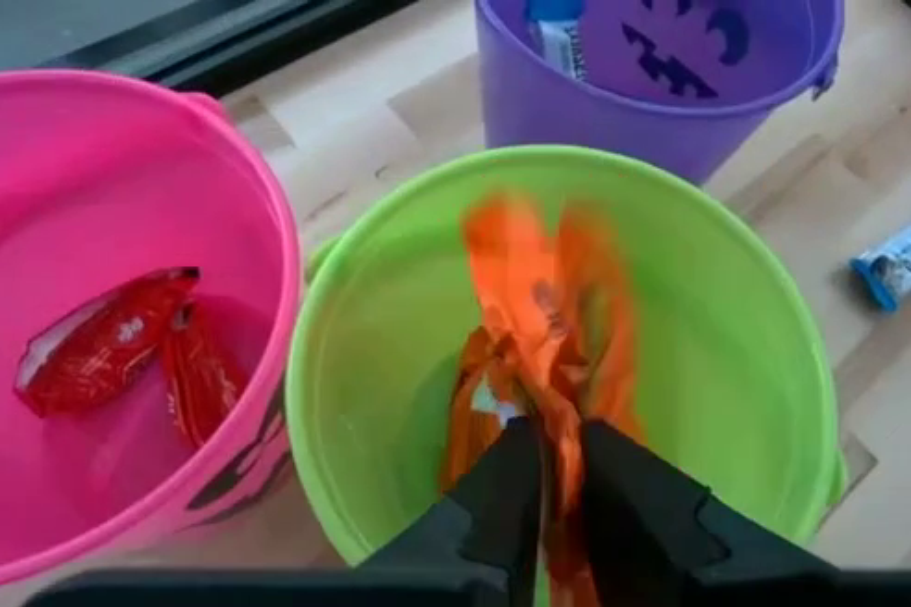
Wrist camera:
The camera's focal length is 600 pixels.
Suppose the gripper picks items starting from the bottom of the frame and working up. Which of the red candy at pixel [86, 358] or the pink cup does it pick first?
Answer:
the red candy
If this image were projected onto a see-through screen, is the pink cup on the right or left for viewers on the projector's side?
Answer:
left
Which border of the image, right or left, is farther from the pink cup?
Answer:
right
